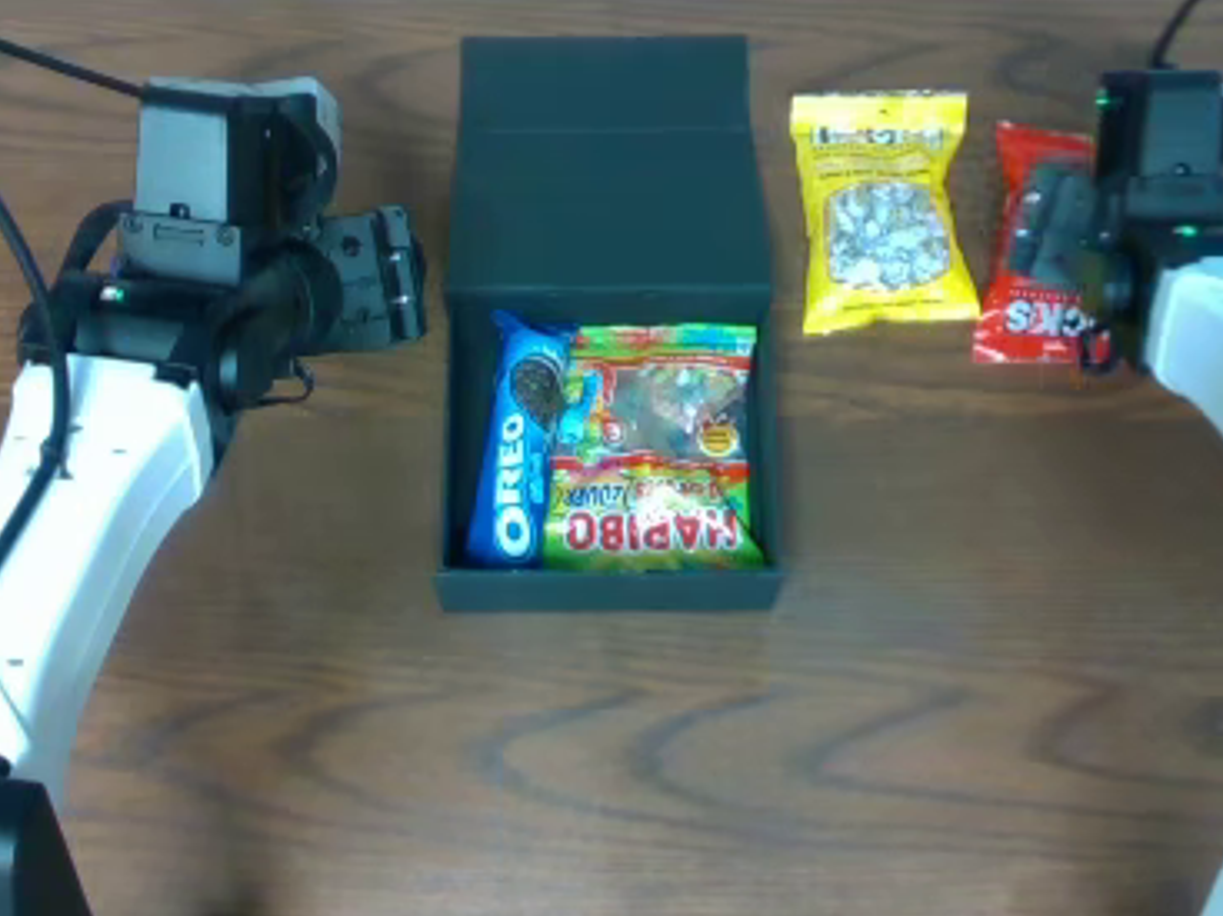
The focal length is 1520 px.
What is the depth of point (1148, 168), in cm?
73.9
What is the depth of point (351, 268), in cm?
73.3
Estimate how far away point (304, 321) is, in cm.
70.0
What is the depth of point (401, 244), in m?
0.752
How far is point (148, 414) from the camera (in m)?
0.537
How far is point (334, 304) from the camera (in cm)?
73.2
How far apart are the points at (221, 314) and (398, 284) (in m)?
0.184
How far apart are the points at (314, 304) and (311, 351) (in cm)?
4.7
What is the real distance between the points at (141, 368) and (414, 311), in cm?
22.0
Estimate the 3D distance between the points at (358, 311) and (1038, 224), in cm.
41.2
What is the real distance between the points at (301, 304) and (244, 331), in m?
0.109
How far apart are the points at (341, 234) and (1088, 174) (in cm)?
42.4
